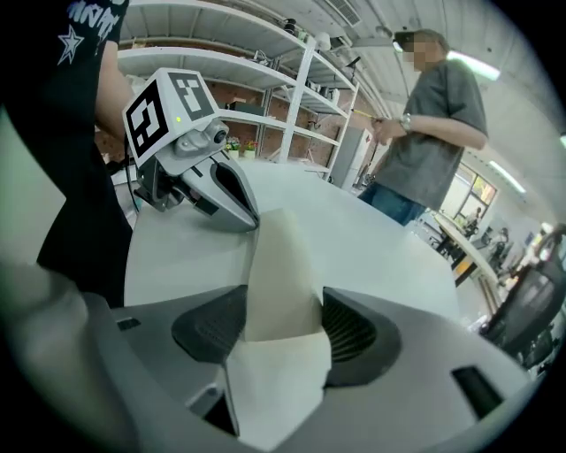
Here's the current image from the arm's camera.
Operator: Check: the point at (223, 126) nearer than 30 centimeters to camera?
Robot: Yes
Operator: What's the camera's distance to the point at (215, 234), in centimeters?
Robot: 17.3 centimeters
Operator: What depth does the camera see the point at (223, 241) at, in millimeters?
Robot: 166 millimeters
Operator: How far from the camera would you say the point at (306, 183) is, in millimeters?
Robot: 464 millimeters
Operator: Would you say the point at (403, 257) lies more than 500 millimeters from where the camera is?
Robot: No
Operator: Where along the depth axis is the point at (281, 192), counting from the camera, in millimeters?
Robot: 346 millimeters
